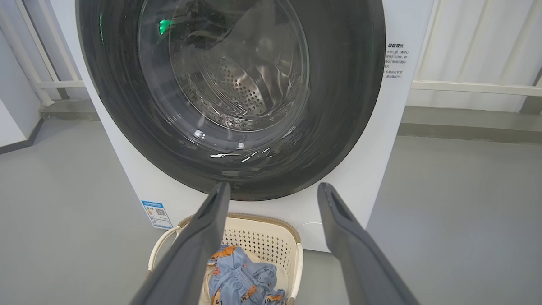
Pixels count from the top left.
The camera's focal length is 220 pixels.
- white washing machine position in the image: (374,162)
- cream basket (x, y): (266,239)
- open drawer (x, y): no open drawer in this image
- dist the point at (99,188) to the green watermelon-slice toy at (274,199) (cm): green watermelon-slice toy not found
